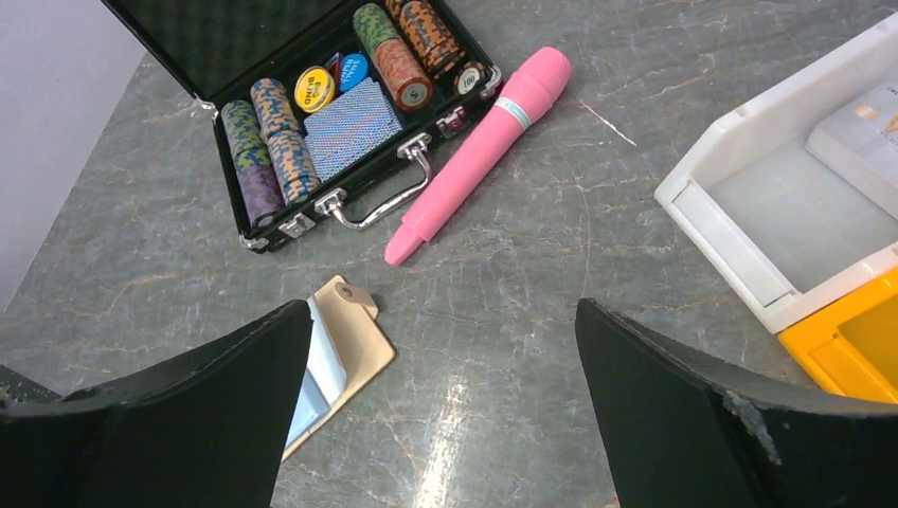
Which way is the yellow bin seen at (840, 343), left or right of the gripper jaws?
Right.
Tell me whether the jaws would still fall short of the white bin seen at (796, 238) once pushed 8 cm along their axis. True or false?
true
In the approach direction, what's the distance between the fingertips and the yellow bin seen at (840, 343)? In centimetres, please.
Something like 3.9 cm.
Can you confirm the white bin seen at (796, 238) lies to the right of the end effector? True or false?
true
